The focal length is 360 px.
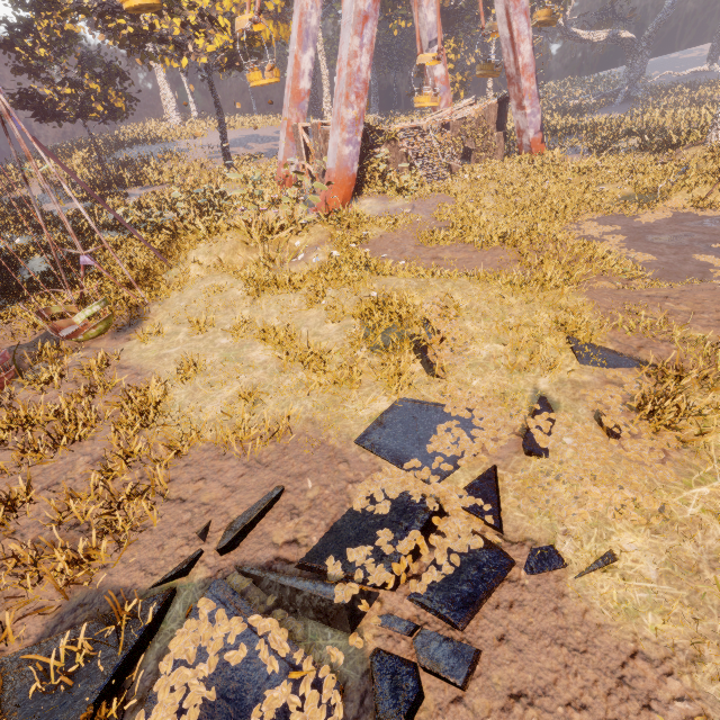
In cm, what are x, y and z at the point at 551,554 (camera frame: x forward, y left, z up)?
(429, -229, -231)

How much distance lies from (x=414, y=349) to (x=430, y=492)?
3286 millimetres

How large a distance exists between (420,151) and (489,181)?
4.54m

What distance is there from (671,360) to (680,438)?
7.07ft

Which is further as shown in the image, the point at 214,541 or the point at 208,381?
the point at 208,381

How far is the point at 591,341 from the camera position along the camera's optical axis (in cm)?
711

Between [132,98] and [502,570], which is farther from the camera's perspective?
[132,98]

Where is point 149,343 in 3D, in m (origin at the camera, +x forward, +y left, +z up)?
(9.73, 5.70, 0.44)

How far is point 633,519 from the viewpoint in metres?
4.39

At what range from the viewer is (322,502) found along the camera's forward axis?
5266 mm

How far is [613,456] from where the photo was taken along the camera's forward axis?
16.6ft

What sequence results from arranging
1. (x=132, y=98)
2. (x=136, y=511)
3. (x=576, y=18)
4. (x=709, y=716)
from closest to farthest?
(x=709, y=716) → (x=136, y=511) → (x=132, y=98) → (x=576, y=18)

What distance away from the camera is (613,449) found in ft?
16.9

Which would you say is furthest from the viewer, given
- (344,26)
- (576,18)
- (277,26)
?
(576,18)

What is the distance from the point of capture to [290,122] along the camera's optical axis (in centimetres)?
2312

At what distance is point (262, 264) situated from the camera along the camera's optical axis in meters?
12.7

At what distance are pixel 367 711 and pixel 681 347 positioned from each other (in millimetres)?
7745

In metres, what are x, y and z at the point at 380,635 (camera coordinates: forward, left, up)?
(3.88, -0.22, -2.96)

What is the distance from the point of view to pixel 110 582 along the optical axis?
4.64 m

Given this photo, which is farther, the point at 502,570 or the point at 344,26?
the point at 344,26

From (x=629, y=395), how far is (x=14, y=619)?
9.22m

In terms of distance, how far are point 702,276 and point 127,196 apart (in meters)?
33.9

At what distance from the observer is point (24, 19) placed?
80.8 ft
